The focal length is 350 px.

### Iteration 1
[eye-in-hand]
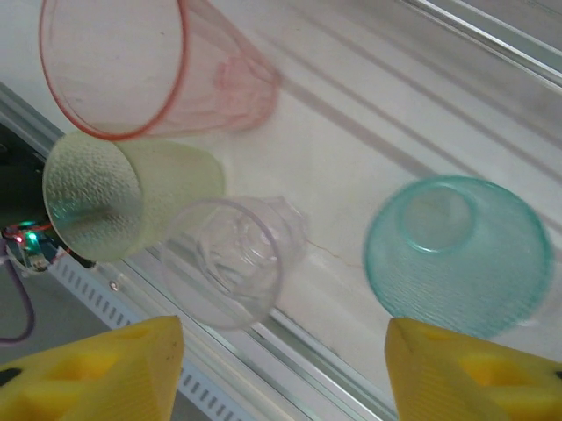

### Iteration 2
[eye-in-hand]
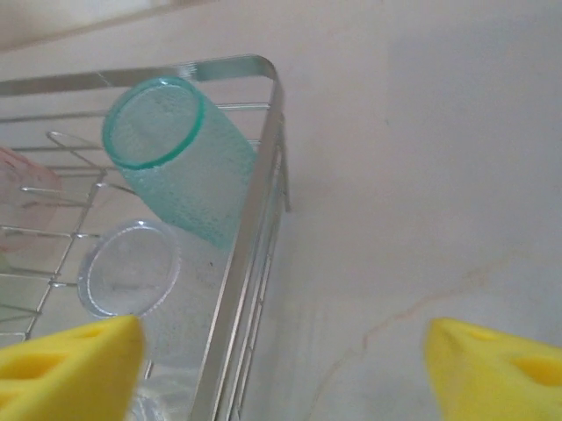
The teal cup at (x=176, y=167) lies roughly 9.6 cm from the fingertips.
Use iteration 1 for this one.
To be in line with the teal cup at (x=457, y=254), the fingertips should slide 7.7 cm right.
